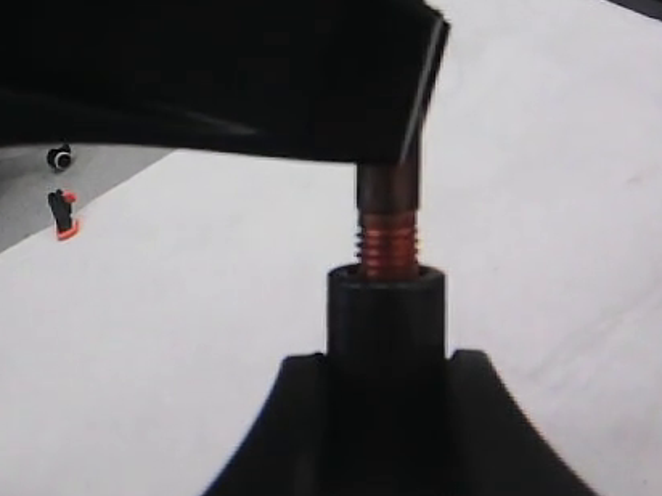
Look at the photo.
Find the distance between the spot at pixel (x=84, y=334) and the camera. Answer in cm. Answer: About 57.6cm.
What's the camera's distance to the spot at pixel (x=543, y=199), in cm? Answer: About 50.7cm.
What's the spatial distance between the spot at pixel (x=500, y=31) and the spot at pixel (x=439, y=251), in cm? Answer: About 24.6cm.
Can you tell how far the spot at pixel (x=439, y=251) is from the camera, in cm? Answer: About 51.0cm.
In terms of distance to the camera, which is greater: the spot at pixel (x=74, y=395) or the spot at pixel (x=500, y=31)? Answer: The spot at pixel (x=500, y=31).
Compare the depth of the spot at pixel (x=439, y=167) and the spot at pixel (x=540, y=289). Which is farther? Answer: The spot at pixel (x=439, y=167).
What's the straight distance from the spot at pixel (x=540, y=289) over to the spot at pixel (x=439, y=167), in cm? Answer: About 13.8cm.
